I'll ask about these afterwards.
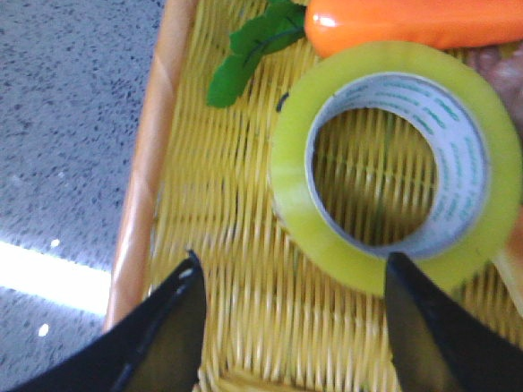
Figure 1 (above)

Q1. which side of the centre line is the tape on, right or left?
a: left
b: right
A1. b

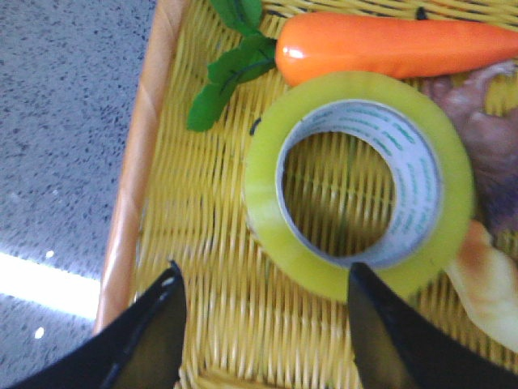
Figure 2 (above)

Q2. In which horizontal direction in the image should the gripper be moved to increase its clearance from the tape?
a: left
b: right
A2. a

